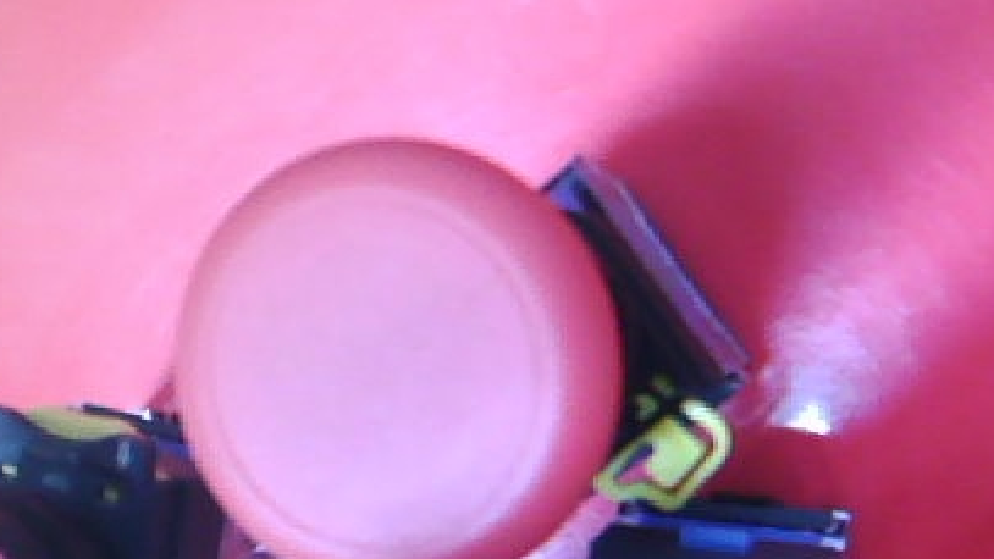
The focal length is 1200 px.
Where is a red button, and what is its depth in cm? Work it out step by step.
Position in the image: (404, 352)
Endpoints: (177, 366), (619, 366)
Span in pixels = 619 − 177 = 442 px
Real span ≈ 3.7 cm
Distance from the camera = focal length × real span / span in pixels = 1200 × 3.7 / 442 = 10.0 cm
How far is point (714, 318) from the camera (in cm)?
16.2
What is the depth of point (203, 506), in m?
0.15
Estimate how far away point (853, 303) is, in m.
0.17
